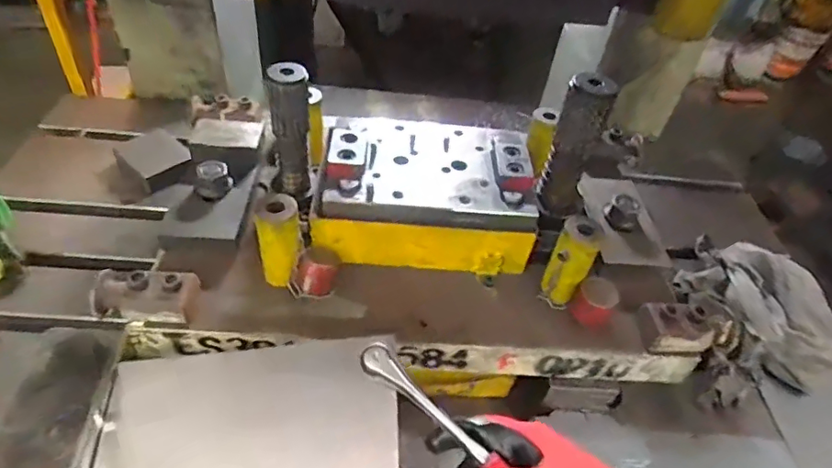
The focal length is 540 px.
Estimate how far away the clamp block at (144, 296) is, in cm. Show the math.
Opposite edges: (89, 293), (196, 299)
Actual size ≈ 10.1 cm
Size in the image = sqrt((196 - 89)^2 + (299 - 293)^2) = 107 px
Depth = focal length * actual size / size in the image = 540 * 10.1 / 107 = 51.0 cm
